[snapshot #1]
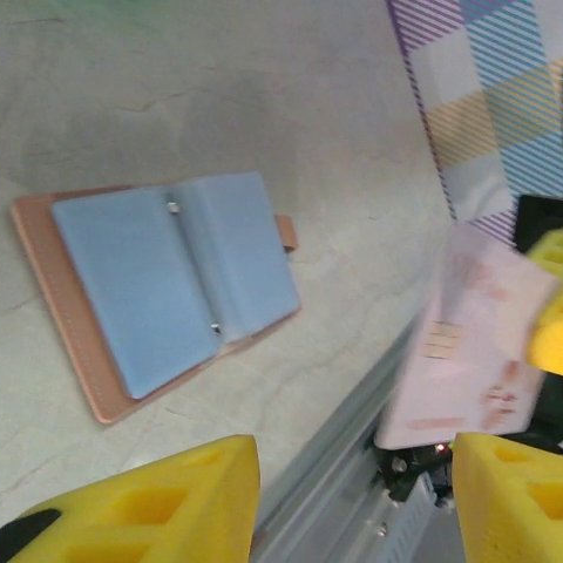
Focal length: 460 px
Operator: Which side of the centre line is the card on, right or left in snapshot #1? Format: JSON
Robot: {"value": "right"}
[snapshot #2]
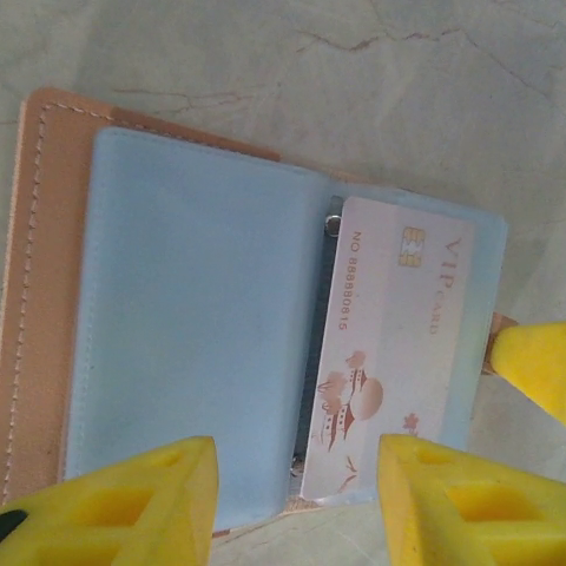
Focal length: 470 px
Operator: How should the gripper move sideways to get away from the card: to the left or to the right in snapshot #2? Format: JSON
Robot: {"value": "left"}
